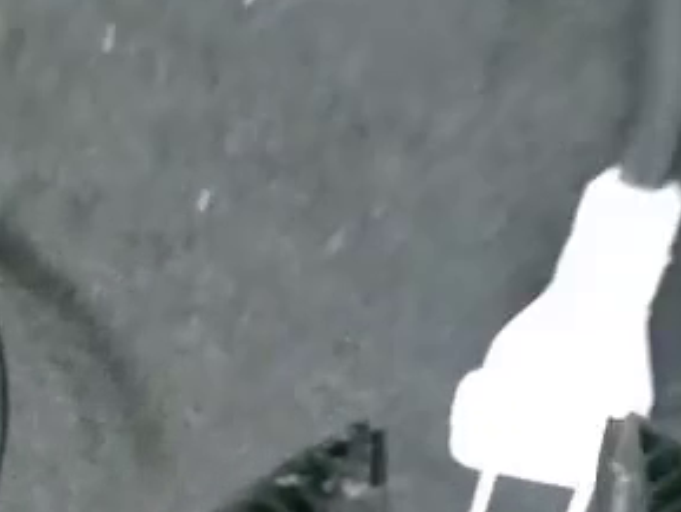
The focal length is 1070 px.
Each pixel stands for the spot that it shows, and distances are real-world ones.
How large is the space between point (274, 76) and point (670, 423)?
0.217 ft

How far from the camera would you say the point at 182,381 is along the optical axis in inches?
5.77

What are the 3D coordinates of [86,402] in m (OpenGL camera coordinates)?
(-0.035, -0.020, -0.152)

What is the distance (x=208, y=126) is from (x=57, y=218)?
0.025m

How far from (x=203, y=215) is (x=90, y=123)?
0.62 inches

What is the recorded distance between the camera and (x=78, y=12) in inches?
4.59

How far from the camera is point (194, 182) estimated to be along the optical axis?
0.126m

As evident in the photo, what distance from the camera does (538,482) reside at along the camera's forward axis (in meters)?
0.146

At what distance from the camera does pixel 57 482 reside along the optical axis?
16.4 centimetres

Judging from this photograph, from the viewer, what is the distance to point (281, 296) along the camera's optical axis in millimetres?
134

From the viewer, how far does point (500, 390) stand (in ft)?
0.437

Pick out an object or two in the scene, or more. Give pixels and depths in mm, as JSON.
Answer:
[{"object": "white two-prong plug", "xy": [566, 357], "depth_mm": 128}]

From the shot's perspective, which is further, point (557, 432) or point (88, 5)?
point (557, 432)

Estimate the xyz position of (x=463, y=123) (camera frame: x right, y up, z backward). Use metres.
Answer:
(0.013, 0.014, -0.115)

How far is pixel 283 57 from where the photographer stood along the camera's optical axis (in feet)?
0.376

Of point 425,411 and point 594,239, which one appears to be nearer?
point 594,239

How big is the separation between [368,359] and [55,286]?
40 mm
